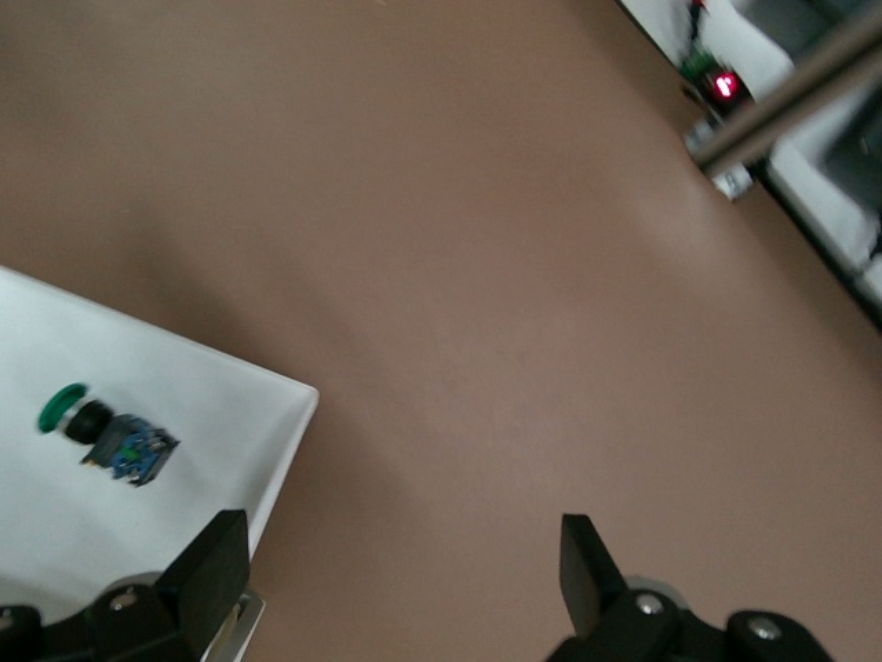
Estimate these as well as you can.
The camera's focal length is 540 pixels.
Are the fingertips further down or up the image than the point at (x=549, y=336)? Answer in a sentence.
In the image, the fingertips appear further down.
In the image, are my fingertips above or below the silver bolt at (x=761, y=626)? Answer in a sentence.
In the image, the fingertips are above the silver bolt at (x=761, y=626).
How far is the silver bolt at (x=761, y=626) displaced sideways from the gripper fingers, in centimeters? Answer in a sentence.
It's 6.7 centimeters to the right.
